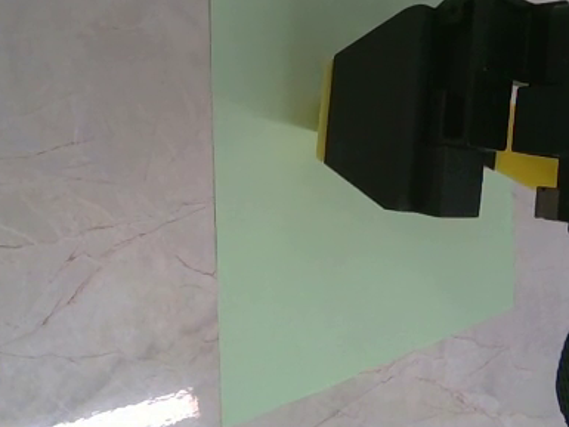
the paper @ [337, 285] from gripper fingertips	14.6 centimetres
